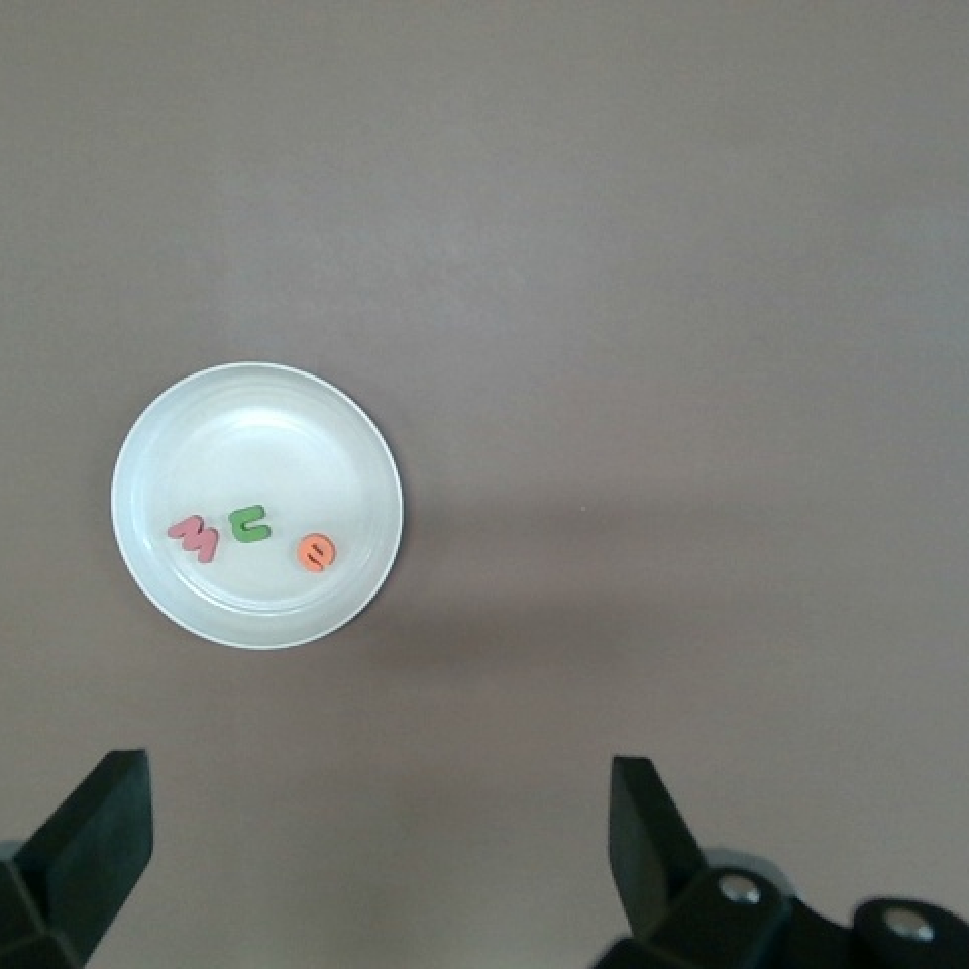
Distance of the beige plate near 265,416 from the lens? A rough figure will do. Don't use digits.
five hundred forty-two millimetres
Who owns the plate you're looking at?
I can't tell from the photo who owns the plate.
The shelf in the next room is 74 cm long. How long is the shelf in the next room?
The shelf in the next room is 74 cm long.
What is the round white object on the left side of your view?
It is a plate.
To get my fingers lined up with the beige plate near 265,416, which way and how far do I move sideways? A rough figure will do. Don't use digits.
one hundred six millimetres to the left
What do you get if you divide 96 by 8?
Twelve
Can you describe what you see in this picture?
I see a white plate holding a pink, a green and an orange letter-shaped piece on a plain brownish-grey surface, with the dark jaws of my gripper at the bottom.
